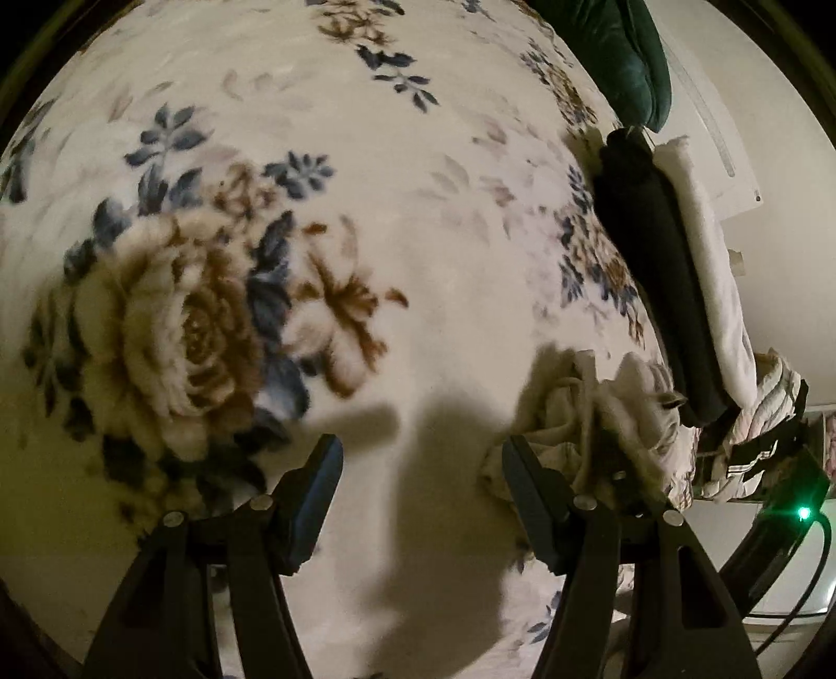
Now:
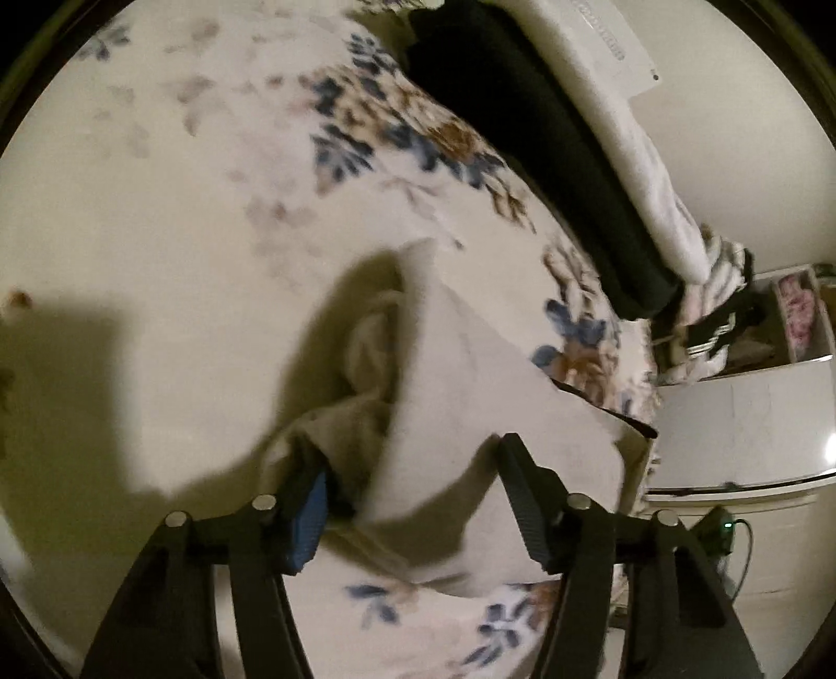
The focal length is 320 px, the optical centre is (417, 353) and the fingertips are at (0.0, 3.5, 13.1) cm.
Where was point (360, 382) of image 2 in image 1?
[550, 421]
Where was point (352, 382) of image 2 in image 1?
[545, 421]
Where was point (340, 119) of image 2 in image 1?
[571, 253]
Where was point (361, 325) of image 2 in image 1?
[557, 391]
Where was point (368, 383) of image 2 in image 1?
[557, 422]
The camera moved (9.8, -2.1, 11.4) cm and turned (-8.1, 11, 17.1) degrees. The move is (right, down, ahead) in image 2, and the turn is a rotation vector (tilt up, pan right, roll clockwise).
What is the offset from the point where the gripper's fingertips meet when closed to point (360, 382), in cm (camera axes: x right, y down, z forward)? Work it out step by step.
In image 1: (550, 421)
Lens distortion: too large to triangulate
Depth by eye ~ 11.9 cm
Right of the camera = (x - centre x) * depth / focal length = (360 - 417) * 11.9 / 320 = -2.1 cm
Down from the camera = (y - centre y) * depth / focal length = (382 - 353) * 11.9 / 320 = 1.1 cm
Offset = (right, down, depth) - fingertips = (-2.1, 1.1, 11.9) - (0.0, 3.5, 13.1) = (-2.1, -2.4, -1.2) cm
Would closing now pinch that exact spot? no
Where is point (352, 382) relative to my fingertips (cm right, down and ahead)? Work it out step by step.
In image 1: (545, 421)
Lens distortion: too large to triangulate
Depth by eye ~ 12.2 cm
Right of the camera = (x - centre x) * depth / focal length = (352 - 417) * 12.2 / 320 = -2.5 cm
Down from the camera = (y - centre y) * depth / focal length = (382 - 353) * 12.2 / 320 = 1.1 cm
Offset = (right, down, depth) - fingertips = (-2.5, 1.1, 12.2) - (0.0, 3.5, 13.1) = (-2.5, -2.4, -0.9) cm
Would closing now pinch that exact spot? no
